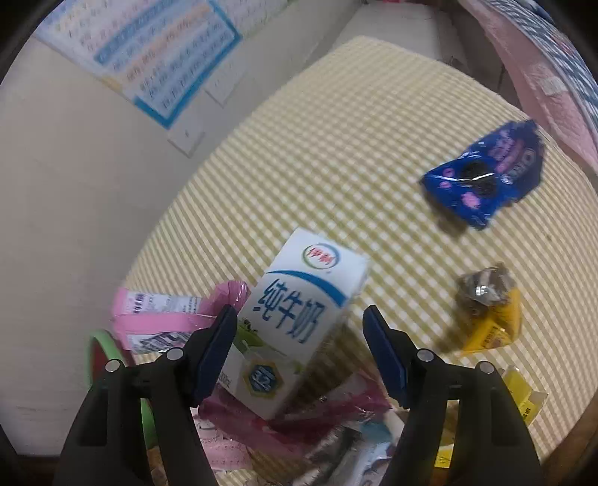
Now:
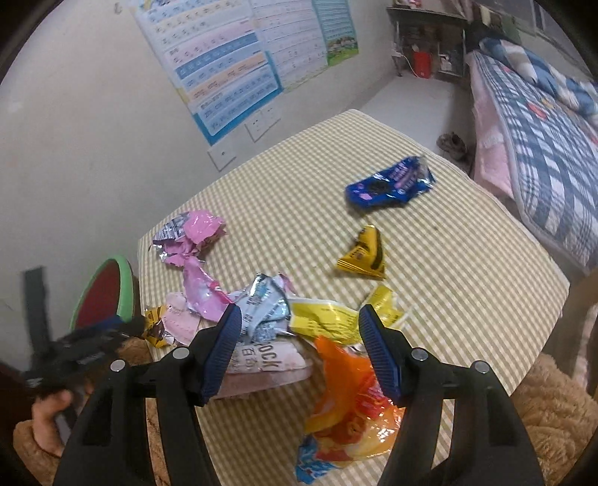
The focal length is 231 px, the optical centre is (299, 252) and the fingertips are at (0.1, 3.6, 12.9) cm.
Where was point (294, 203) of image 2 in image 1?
[336, 215]
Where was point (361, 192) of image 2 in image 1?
[458, 189]
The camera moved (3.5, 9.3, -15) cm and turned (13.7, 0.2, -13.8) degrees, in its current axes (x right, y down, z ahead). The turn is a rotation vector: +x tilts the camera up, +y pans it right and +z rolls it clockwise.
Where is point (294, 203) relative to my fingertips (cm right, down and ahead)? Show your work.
Same point in image 1: (336, 215)
Lens distortion: small
With the camera's turn undone = (336, 215) rotated by (-13.7, -0.2, 13.8) degrees = (336, 280)
Parallax in y = 280 - 203 = 77 px
Pixels from centre = 280 - 252 = 28 px
Depth = (focal length * move down - pixels from centre * move ahead) / parallax = (231 * 9.3 - 28 * (-15)) / 77 = (2148.3 - (-420)) / 77 = 2568.3 / 77 = 33.4 cm
Right of the camera = (x - centre x) * depth / focal length = (294 - 299) * 33.4 / 231 = -0.7 cm
Down from the camera = (y - centre y) * depth / focal length = (203 - 252) * 33.4 / 231 = -7.1 cm
From the fingertips = (right, down, depth) - fingertips = (-0.7, -7.1, 33.4) - (0.1, 3.6, 12.9) = (-0.8, -10.7, 20.5) cm
Between the fingers? no
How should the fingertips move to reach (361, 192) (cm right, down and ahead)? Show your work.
Same point in image 1: (458, 189)
Lens distortion: too large to triangulate
Depth ~ 28.5 cm
Right of the camera ~ 8.1 cm
Down from the camera ~ -7.8 cm
From the fingertips = (right, down, depth) - fingertips = (8.1, -7.8, 28.5) - (0.1, 3.6, 12.9) = (8.0, -11.4, 15.6) cm
Between the fingers? no
